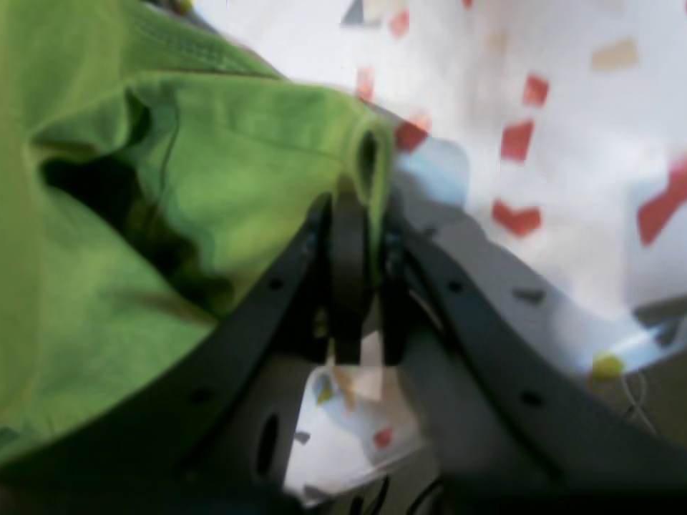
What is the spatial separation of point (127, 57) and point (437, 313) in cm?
12.3

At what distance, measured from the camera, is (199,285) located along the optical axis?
13.5 cm

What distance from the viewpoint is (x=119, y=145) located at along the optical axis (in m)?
0.13

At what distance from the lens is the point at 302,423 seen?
14.3 cm

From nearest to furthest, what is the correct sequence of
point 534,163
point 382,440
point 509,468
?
point 509,468
point 534,163
point 382,440

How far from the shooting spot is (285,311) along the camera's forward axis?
77 millimetres

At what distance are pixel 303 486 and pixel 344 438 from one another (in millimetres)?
28

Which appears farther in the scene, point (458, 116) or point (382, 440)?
point (382, 440)

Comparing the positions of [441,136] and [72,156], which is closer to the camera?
[441,136]

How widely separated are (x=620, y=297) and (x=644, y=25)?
0.06 meters

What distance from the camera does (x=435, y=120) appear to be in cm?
10.0

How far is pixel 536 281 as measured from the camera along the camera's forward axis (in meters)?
0.10

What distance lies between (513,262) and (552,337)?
0.072 ft

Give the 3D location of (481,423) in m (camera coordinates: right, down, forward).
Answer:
(0.021, 0.026, 0.060)

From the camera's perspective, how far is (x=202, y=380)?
0.202 ft

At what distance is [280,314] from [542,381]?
4.6cm

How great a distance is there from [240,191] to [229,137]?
0.02 metres

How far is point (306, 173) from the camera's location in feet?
0.37

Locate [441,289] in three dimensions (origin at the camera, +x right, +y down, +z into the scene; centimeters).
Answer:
(2.0, 0.6, 7.8)

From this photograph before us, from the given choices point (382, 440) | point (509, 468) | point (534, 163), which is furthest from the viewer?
point (382, 440)

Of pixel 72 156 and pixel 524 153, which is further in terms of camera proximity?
pixel 72 156

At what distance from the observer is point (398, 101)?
10.3 cm

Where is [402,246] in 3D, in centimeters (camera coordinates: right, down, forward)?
(1.4, -0.3, 9.3)
